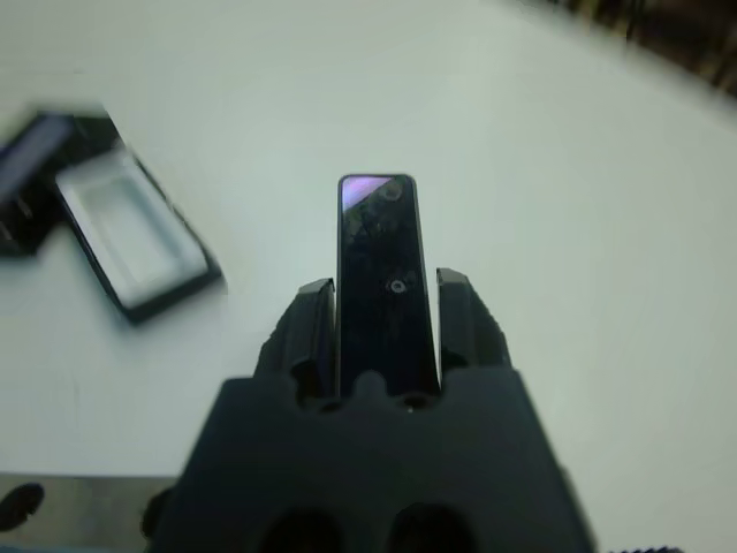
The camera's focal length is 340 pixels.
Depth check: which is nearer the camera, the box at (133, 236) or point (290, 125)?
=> The box at (133, 236)
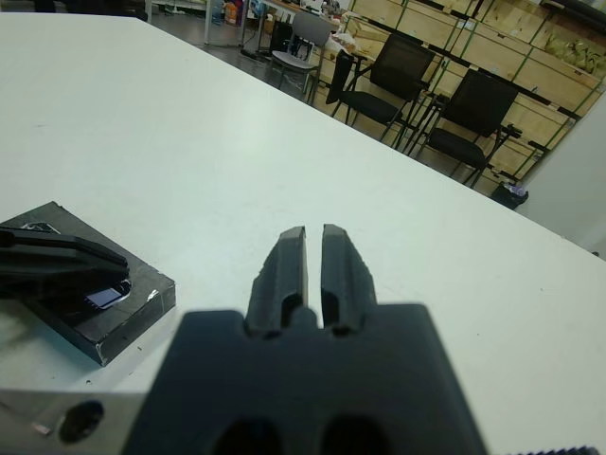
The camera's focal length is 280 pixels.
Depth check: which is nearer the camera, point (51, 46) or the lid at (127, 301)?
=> The lid at (127, 301)
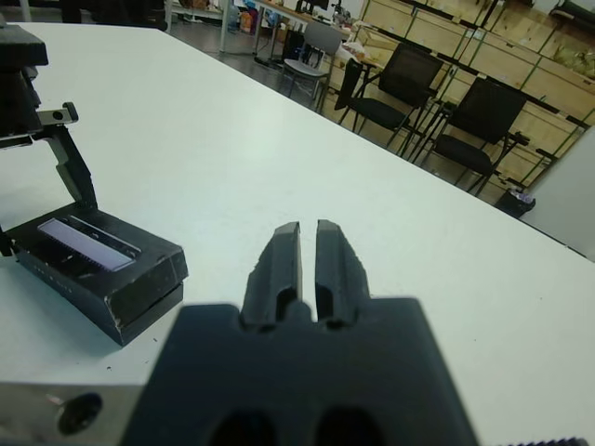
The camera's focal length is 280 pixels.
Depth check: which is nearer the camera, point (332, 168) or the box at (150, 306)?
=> The box at (150, 306)
